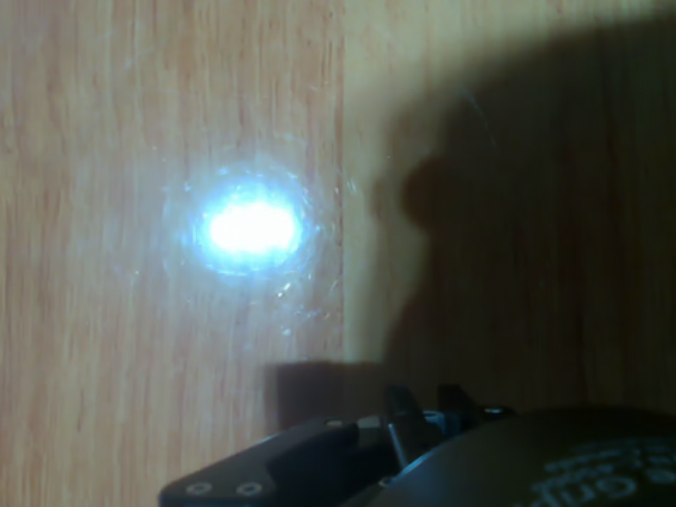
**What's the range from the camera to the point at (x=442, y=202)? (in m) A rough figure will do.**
Depth: 0.22 m.

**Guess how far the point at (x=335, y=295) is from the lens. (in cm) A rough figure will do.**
The depth is 22 cm.

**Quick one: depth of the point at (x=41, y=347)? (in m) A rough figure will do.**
Around 0.22 m.

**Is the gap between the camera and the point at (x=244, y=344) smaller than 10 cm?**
Nope

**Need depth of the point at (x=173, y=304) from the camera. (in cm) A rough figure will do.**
About 22 cm.

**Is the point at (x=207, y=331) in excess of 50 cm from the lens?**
Nope

